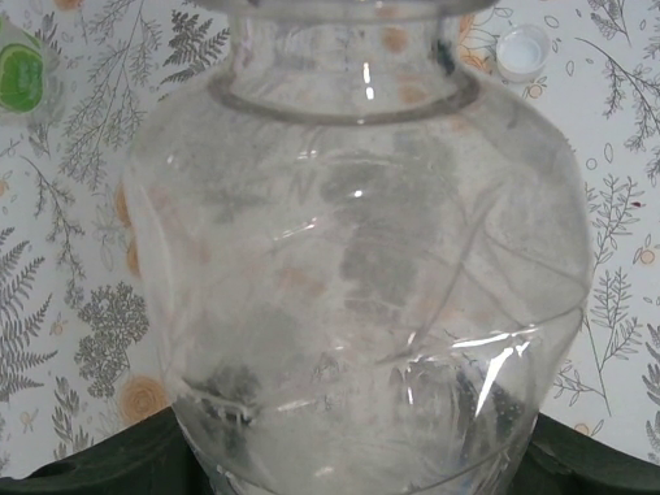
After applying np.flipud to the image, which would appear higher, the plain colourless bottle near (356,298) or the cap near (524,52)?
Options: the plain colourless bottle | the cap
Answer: the plain colourless bottle
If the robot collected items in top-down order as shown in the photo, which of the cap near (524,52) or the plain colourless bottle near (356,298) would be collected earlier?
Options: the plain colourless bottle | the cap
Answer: the cap
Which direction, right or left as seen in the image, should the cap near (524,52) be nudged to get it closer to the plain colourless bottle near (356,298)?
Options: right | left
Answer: left
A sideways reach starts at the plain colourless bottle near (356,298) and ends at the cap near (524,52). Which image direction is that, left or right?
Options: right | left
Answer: right
